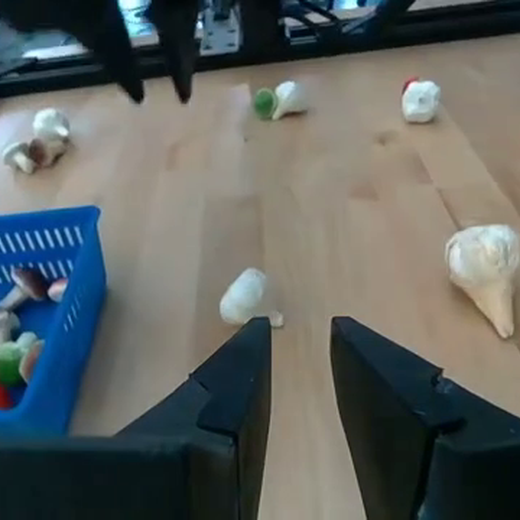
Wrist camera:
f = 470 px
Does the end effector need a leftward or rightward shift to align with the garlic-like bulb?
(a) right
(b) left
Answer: a
